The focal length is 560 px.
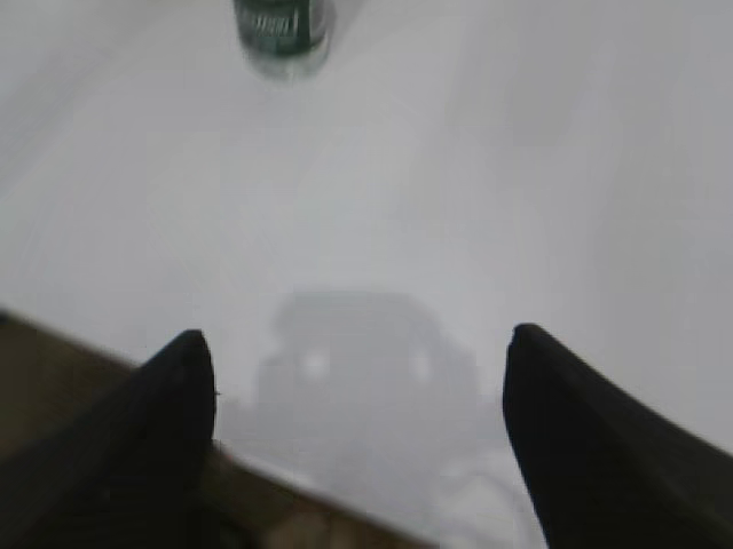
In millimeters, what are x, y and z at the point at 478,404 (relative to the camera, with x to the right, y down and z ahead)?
(57, 79, 296)

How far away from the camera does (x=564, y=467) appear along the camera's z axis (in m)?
0.091

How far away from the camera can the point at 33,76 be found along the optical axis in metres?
0.374

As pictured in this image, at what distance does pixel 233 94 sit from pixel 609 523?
35.0 centimetres

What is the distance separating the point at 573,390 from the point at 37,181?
0.349 metres

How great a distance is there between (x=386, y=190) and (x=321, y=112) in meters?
0.072

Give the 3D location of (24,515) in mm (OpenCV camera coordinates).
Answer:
(-38, 29, 61)

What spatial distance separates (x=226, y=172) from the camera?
1.140 feet

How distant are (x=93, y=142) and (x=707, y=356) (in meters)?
0.382

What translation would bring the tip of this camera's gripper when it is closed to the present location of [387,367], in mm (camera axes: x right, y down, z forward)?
(11, 36, 181)

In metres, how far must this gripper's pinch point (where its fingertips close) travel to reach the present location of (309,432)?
0.181

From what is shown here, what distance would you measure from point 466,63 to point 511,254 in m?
0.147

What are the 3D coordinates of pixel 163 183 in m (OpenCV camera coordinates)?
(-0.125, -0.043, 0.343)

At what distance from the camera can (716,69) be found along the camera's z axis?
401 millimetres

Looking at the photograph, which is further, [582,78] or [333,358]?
[582,78]

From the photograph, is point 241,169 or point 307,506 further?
point 241,169

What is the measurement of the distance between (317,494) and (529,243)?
184mm

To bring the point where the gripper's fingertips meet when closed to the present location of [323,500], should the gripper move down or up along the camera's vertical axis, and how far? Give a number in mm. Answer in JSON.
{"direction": "down", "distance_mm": 95}

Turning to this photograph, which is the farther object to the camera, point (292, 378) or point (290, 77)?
point (290, 77)

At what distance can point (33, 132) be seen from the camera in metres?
0.356

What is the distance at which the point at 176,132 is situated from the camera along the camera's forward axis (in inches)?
14.12

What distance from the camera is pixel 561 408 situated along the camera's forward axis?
3.60 inches

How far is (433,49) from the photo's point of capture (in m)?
0.397

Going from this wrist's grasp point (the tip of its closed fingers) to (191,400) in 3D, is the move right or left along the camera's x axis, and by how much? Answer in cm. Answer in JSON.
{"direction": "left", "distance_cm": 3.2}

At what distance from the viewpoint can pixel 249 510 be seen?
272 millimetres
